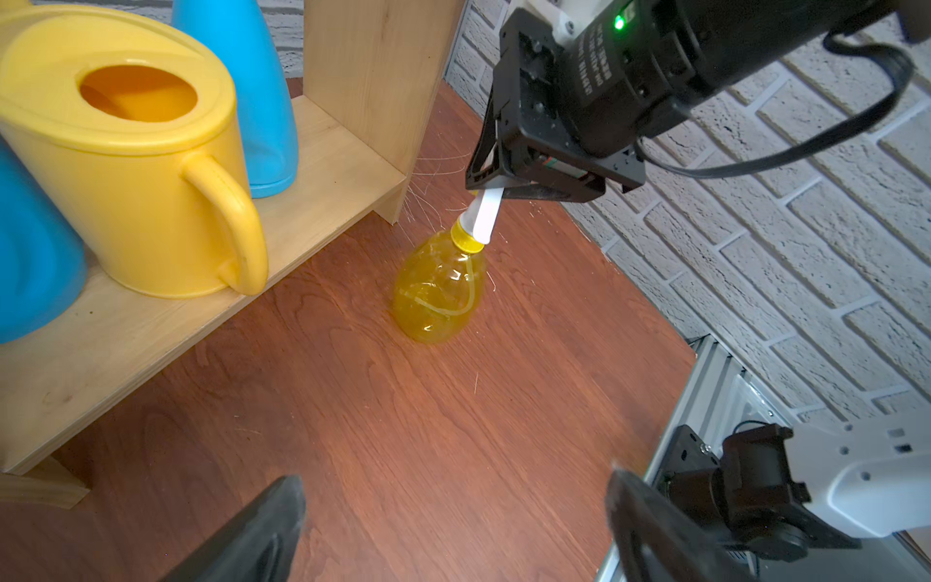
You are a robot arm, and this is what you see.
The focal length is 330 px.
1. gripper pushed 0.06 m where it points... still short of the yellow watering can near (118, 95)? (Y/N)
Y.
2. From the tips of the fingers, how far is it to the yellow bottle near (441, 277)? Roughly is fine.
0.22 m.
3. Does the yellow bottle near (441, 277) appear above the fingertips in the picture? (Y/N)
Y.
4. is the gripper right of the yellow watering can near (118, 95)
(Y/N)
Y.
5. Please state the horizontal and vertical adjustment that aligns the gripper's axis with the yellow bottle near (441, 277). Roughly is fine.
Left: 0.02 m, down: 0.03 m.
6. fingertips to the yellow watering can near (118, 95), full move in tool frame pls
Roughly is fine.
Left: 0.16 m, up: 0.10 m, forward: 0.12 m.
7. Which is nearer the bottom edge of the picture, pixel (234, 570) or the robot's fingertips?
Pixel (234, 570).
